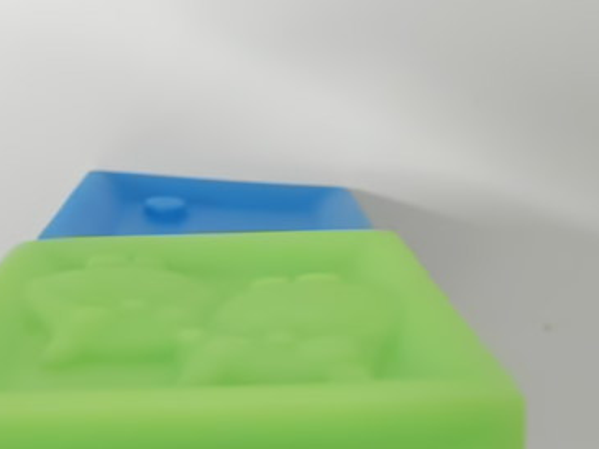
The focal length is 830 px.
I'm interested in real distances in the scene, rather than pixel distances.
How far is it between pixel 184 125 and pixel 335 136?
30 millimetres

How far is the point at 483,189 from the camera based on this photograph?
0.564 feet

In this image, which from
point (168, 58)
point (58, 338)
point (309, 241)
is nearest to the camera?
point (58, 338)

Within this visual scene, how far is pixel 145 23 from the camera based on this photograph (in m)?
0.158

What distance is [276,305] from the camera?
89mm

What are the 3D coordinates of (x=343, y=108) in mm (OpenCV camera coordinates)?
(9, -23, 165)

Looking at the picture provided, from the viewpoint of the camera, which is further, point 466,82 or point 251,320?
point 466,82

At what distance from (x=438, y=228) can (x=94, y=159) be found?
7.1 cm

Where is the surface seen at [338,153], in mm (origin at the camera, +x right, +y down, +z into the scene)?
(8, -14, 167)

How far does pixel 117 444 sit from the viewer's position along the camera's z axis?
0.224 feet

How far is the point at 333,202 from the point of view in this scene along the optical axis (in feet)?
0.526

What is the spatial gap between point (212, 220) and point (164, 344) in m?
0.067

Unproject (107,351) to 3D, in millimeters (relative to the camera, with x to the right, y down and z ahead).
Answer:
(-19, 13, 80)

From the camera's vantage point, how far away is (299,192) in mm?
165

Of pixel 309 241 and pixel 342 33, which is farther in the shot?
pixel 342 33

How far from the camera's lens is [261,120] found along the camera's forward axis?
6.48 inches

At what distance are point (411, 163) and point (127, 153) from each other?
57mm

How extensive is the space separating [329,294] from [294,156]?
0.249 ft

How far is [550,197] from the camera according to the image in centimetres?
17.4

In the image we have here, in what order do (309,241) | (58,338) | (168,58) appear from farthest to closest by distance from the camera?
1. (168,58)
2. (309,241)
3. (58,338)

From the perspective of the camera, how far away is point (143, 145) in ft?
0.537
